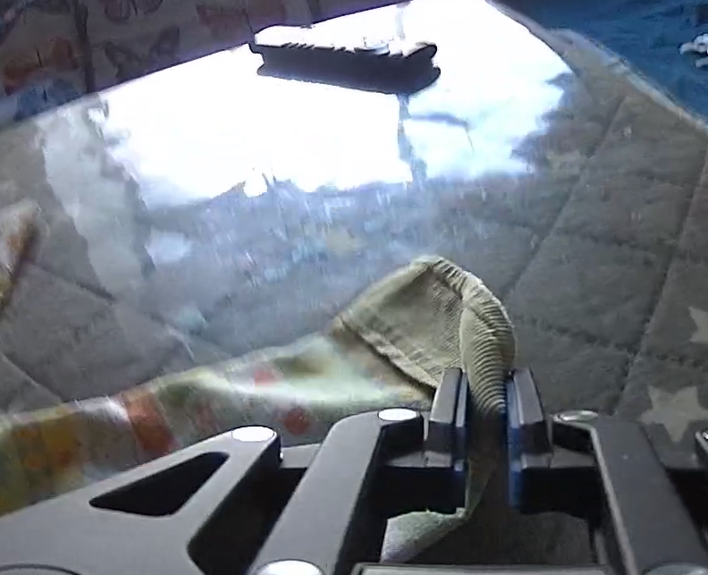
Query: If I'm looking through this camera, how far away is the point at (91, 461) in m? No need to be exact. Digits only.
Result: 0.21
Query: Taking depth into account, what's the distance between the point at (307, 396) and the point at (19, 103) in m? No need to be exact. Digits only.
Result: 1.64
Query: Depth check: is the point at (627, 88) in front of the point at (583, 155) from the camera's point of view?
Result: no
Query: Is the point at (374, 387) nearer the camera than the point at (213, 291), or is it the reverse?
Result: point at (374, 387)
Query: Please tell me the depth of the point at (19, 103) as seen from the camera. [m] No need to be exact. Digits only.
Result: 1.52
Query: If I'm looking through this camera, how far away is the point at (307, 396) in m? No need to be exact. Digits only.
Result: 0.21
